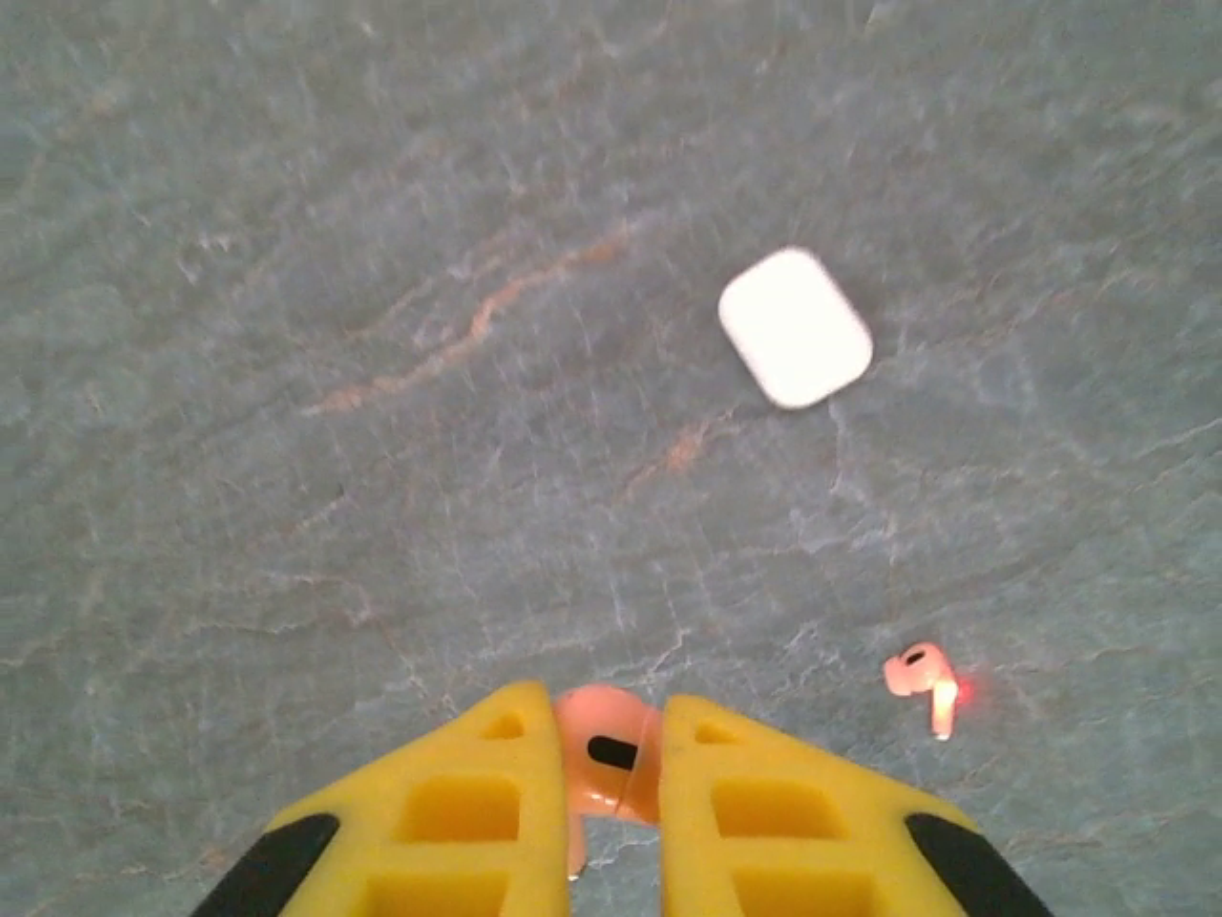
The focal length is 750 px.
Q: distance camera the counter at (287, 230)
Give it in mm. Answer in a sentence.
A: The counter at (287, 230) has a depth from the camera of 384mm.
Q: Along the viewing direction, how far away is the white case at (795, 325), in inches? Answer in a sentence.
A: The white case at (795, 325) has a depth from the camera of 11.1in.
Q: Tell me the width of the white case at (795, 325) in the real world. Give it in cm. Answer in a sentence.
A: Measured across, the white case at (795, 325) comes to 4.5cm.
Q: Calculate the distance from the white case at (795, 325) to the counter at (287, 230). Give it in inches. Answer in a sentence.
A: The distance separating the white case at (795, 325) and the counter at (287, 230) is roughly 10.5in.
